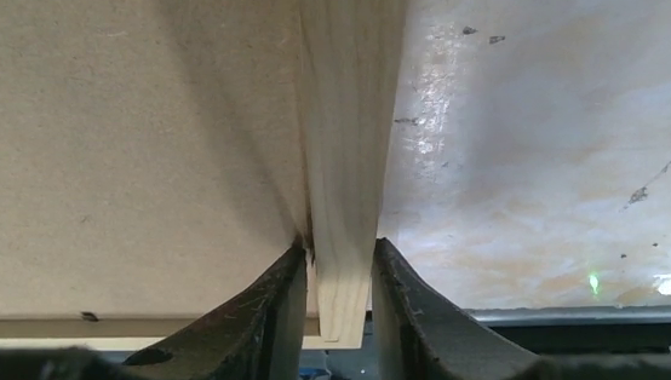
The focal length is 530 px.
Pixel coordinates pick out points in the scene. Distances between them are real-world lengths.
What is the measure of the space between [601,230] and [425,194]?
6.0 cm

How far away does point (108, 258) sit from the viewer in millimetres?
155

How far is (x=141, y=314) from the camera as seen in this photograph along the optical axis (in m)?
0.192

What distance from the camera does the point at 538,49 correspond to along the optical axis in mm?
96

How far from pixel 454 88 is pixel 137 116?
0.064 metres

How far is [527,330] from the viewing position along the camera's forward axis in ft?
0.725

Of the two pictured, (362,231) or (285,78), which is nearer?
(285,78)

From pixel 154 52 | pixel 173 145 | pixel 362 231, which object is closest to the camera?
pixel 154 52

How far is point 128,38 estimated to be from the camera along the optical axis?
88mm

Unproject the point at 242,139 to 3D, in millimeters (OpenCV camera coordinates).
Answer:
(-20, -11, 112)

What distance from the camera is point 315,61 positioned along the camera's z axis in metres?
0.093

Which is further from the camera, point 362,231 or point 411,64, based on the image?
point 362,231

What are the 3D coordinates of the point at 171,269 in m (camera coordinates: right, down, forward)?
(-0.050, 0.024, 0.162)

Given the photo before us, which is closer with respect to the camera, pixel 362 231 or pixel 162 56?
pixel 162 56

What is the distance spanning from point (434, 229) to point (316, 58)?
7.9 centimetres

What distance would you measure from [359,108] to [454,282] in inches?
4.16

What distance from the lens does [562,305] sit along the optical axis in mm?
210

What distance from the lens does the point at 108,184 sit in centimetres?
12.3

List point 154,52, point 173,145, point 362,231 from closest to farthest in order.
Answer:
point 154,52 → point 173,145 → point 362,231

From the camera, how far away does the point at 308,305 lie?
0.179m

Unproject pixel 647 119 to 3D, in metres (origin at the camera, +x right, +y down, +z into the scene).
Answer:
(0.069, -0.016, 0.113)

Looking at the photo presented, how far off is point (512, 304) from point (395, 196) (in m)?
0.098

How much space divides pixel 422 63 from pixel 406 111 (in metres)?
0.014
